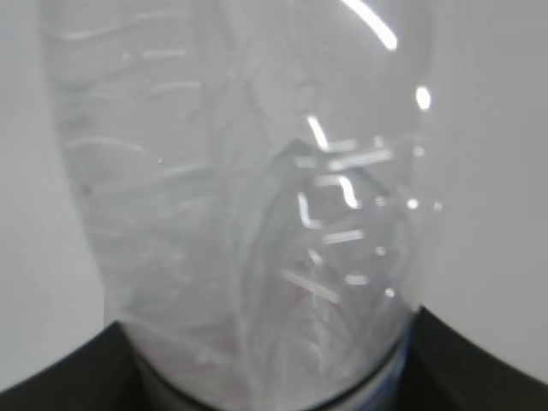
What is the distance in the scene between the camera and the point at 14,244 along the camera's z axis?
36.6 cm

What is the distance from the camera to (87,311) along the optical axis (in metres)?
0.46

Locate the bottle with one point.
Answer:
(240, 188)

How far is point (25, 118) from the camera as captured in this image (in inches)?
15.07

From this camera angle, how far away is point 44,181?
1.332ft

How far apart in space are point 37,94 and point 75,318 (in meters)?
0.23

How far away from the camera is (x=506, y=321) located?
307 millimetres

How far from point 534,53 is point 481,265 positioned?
0.586 feet

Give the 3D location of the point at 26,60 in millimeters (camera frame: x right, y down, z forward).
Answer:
(-227, -118, 384)

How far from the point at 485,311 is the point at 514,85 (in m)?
0.18

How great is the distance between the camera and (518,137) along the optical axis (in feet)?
1.09

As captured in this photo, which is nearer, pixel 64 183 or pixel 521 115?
pixel 521 115

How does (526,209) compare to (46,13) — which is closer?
(526,209)

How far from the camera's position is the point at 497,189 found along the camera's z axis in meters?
0.33

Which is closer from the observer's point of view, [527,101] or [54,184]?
[527,101]

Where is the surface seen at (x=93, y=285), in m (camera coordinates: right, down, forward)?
(-0.200, 0.105, 0.465)

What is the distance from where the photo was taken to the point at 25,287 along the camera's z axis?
37.8cm

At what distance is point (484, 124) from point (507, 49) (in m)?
0.07
